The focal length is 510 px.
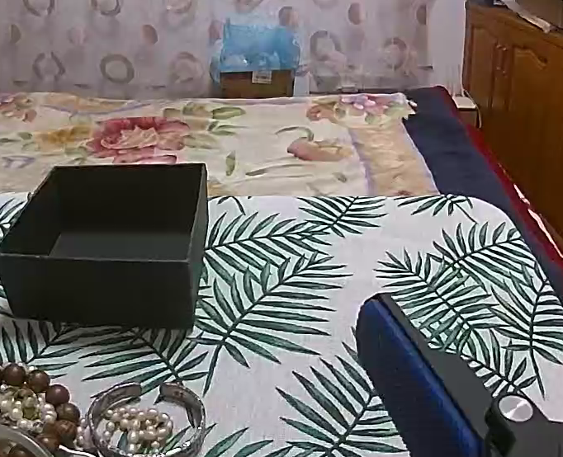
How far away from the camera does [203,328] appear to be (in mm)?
323

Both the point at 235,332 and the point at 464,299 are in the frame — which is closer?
the point at 235,332

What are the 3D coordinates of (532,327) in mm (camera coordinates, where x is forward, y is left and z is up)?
(321, -178, -72)

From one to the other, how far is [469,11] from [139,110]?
1570 mm

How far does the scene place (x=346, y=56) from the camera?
2146mm

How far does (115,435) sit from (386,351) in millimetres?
199

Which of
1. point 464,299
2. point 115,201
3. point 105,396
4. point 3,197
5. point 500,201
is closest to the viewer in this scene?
point 105,396

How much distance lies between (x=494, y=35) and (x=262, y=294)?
1.947 m

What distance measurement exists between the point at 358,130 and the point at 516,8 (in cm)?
99.7

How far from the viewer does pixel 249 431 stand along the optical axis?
25.9cm

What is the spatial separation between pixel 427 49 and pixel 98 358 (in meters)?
2.194

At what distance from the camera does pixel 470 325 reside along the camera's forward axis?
326mm

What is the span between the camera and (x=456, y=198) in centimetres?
46.0

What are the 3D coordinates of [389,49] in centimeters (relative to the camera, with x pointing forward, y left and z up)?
(212.7, -50.5, 76.3)

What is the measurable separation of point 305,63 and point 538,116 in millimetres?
1045

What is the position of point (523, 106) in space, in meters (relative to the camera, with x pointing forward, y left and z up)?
(1.721, -0.932, 0.407)

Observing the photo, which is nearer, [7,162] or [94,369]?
[94,369]

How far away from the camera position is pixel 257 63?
2.029 metres

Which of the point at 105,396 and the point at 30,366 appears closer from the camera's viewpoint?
the point at 105,396

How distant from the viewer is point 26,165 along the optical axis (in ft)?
3.651

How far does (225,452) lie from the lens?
0.810ft

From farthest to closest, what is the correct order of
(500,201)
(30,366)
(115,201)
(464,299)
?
(500,201) > (115,201) > (464,299) > (30,366)

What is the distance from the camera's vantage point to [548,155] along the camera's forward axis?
5.206 ft
